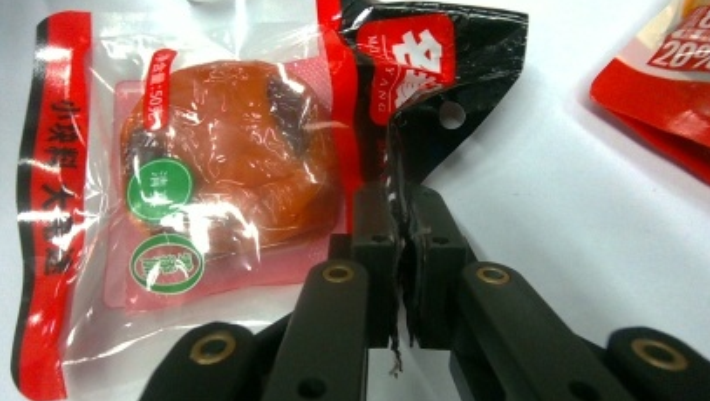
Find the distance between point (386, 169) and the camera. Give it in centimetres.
I'd estimate 9.7 cm.
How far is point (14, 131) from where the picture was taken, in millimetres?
Estimated at 144 mm.
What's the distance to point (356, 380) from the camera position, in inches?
The depth is 1.9 in.
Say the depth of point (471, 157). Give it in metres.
Around 0.122 m.
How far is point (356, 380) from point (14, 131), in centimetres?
Around 17.0 cm, point to point.
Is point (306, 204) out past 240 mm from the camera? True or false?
False.
